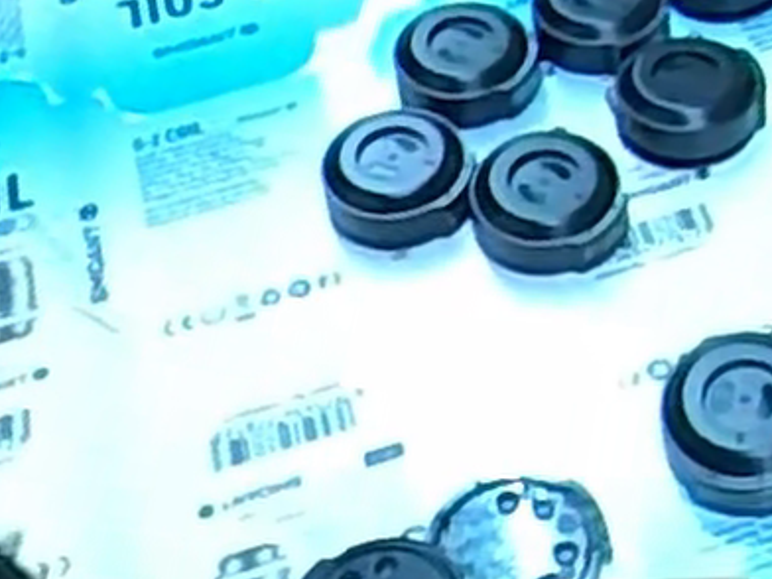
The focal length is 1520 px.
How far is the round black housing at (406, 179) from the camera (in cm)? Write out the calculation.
Endpoints: (321, 173), (471, 173)
Actual size ≈ 3.1 cm
Size in the image = 471 − 321 = 150 px
Distance = focal length × actual size ÷ size in the image = 1520 × 3.1 ÷ 150 = 31.4 cm
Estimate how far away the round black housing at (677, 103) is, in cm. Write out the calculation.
Endpoints: (608, 100), (766, 100)
Actual size ≈ 3.3 cm
Size in the image = 766 − 608 = 158 px
Distance = focal length × actual size ÷ size in the image = 1520 × 3.3 ÷ 158 = 31.7 cm
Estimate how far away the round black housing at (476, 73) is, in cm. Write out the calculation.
Endpoints: (393, 62), (540, 62)
Actual size ≈ 3.2 cm
Size in the image = 540 − 393 = 147 px
Distance = focal length × actual size ÷ size in the image = 1520 × 3.2 ÷ 147 = 33.1 cm
